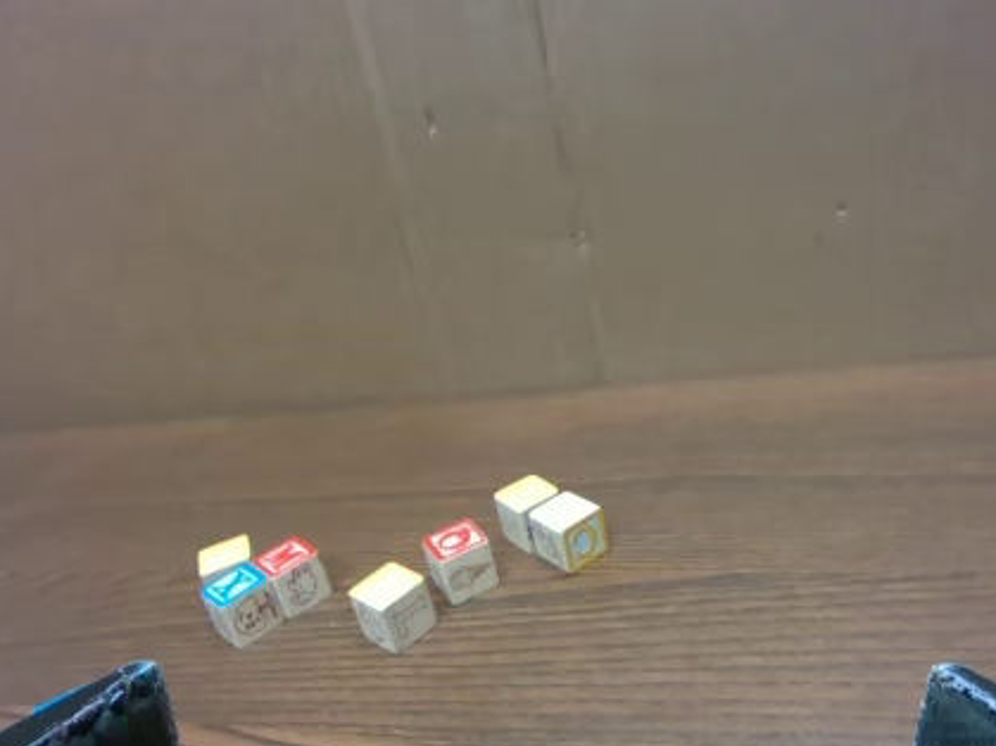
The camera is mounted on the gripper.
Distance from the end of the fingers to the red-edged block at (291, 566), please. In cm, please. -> 37.3 cm.
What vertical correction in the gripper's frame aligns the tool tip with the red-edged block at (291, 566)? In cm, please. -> Down 18.4 cm.
